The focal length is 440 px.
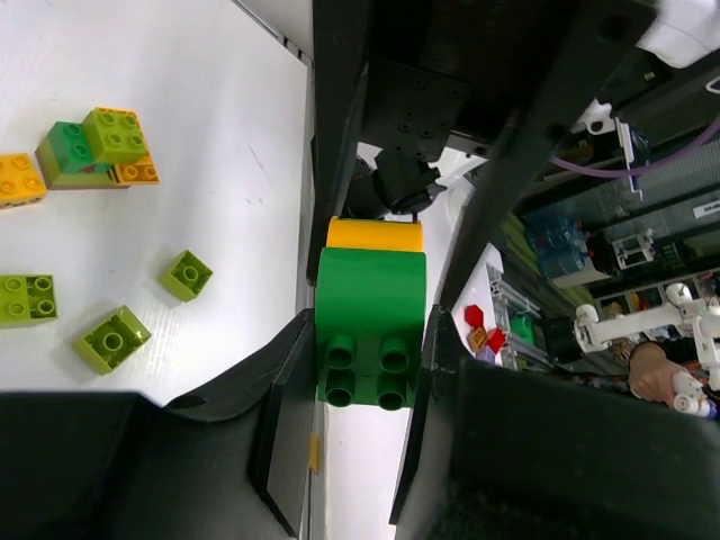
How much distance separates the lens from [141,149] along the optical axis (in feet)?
1.087

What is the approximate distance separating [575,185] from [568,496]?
451.8 cm

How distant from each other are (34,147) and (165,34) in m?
0.214

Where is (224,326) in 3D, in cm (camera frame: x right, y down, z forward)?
(-12.8, 5.0, 41.8)

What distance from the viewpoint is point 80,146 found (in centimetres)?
31.1

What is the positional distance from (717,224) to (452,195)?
14.622 feet

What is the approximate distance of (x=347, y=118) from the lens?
152 millimetres

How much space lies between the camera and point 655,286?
15.914ft

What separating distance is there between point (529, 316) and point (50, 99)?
0.997m

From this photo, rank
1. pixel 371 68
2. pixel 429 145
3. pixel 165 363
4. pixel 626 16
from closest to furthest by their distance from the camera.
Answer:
pixel 626 16, pixel 371 68, pixel 429 145, pixel 165 363

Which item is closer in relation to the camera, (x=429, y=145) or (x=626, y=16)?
(x=626, y=16)

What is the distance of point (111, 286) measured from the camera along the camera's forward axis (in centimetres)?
34.8

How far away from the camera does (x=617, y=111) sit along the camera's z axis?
437 mm

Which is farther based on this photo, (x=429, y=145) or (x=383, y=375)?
(x=429, y=145)

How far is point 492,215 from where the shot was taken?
15.9 cm

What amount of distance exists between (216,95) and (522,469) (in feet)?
1.789

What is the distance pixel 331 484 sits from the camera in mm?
455

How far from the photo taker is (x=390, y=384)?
134mm

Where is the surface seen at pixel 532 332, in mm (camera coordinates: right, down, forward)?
(410, 138, 1047)

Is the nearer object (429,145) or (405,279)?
(405,279)

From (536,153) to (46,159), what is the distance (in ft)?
1.127

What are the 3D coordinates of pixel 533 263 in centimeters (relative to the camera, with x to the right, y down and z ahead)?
(160.1, -9.6, 406.3)

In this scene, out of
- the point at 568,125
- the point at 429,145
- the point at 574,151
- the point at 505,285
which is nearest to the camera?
the point at 568,125
